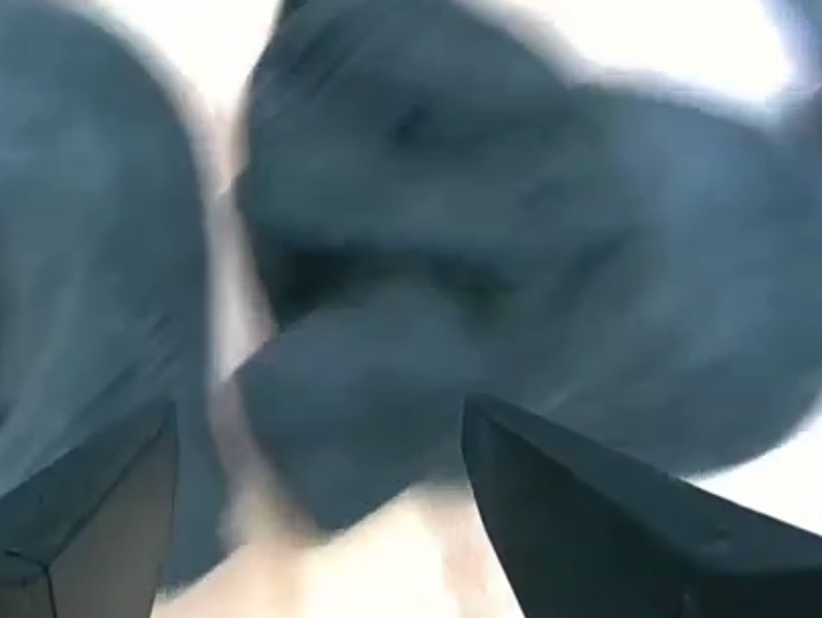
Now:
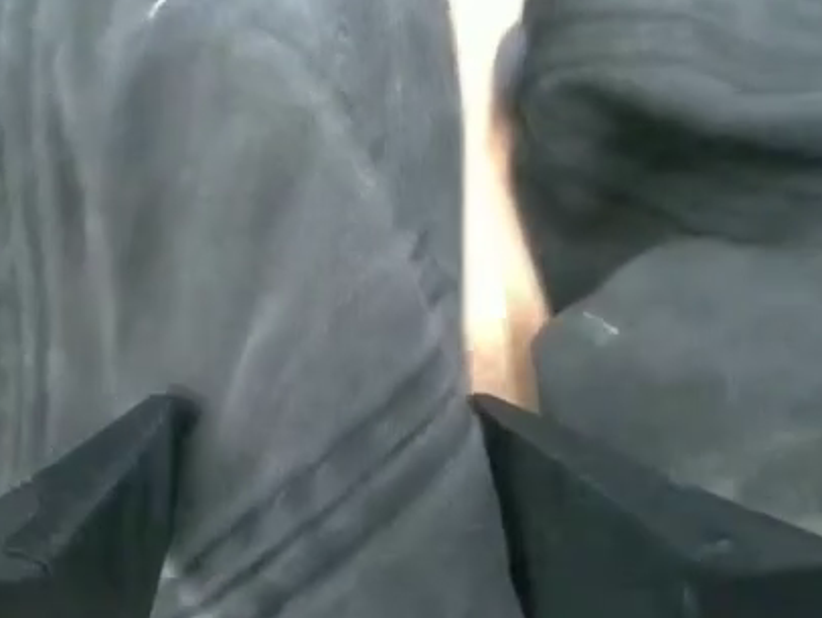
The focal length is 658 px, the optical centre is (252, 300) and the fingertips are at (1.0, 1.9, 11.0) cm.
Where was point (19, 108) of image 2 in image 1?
out of view
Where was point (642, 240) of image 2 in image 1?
[311, 304]
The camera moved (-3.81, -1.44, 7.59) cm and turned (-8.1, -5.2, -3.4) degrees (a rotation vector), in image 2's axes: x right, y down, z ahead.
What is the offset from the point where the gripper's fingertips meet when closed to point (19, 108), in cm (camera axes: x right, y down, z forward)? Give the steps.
Same point in image 1: out of view, so can't triangulate
Depth ~ 10.7 cm
Right of the camera = (x - centre x) * depth / focal length = (19 - 252) * 10.7 / 658 = -3.8 cm
Down from the camera = (y - centre y) * depth / focal length = (108 - 300) * 10.7 / 658 = -3.1 cm
From the fingertips = (right, down, depth) - fingertips = (-3.8, -3.1, 10.7) - (1.0, 1.9, 11.0) = (-4.8, -5.0, -0.3) cm
Is that point where the fingertips would close? no
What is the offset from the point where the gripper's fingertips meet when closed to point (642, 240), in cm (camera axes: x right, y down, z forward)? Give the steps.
Same point in image 1: (311, 304)
Lens distortion: small
Corrected for the turn = (311, 304) rotated by (8.1, 5.2, 3.4) degrees = (375, 215)
Parallax in x = 375 - 642 = -267 px
Pixels from centre = 375 - 252 = 123 px
Depth = (focal length * move right - pixels from centre * move ahead) / parallax = (658 * (-3.81) - 123 * 7.59) / (-267) = (-2506.98 - 933.57) / (-267) = -3440.55 / (-267) = 12.9 cm
Right of the camera = (x - centre x) * depth / focal length = (642 - 252) * 12.9 / 658 = 7.6 cm
Down from the camera = (y - centre y) * depth / focal length = (240 - 300) * 12.9 / 658 = -1.2 cm
From the fingertips = (right, down, depth) - fingertips = (7.6, -1.2, 12.9) - (1.0, 1.9, 11.0) = (6.6, -3.1, 1.9) cm
Is that point where the fingertips would close? no
